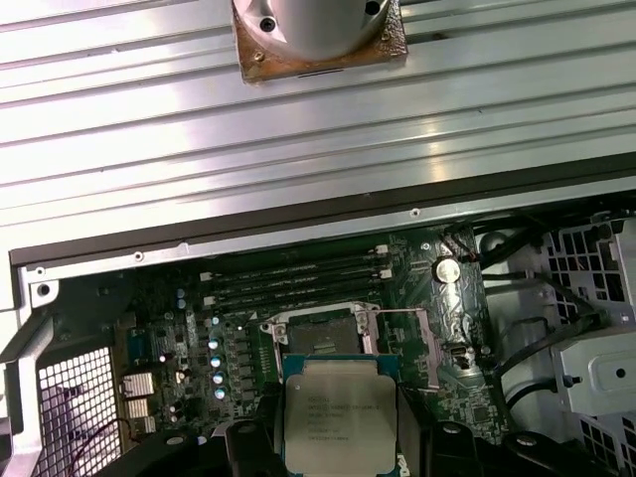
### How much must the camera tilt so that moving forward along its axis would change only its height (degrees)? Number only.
6

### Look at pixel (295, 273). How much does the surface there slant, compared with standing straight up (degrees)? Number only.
88

